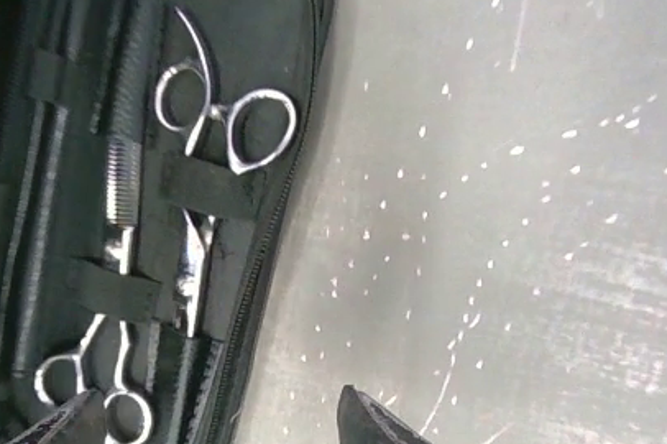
Can you tell how far the zip case at column 79, row 97 is from the camera? No need to be exact.
Answer:
around 254 mm
How much left-right adjustment before the fingers are lined up with the zip case at column 79, row 97? No need to be exact.
Answer:
left 58 mm
